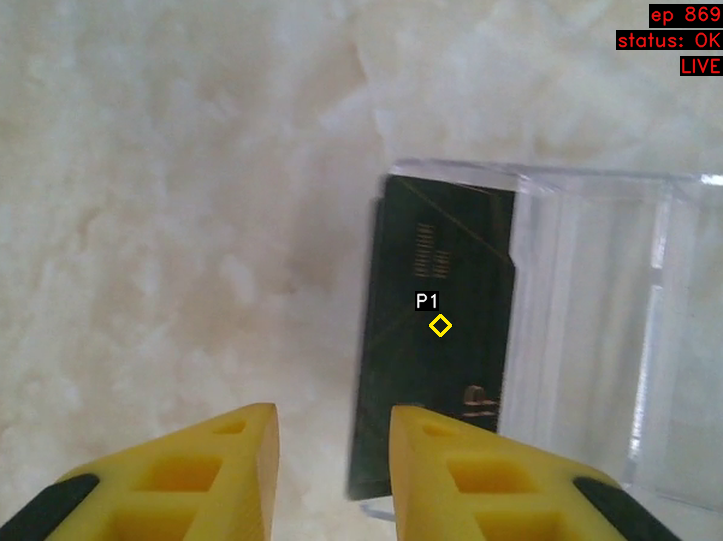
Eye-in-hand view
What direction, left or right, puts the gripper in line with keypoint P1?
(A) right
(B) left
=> (A) right
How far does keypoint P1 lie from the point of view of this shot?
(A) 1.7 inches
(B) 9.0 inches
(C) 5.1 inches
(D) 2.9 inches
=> (C) 5.1 inches
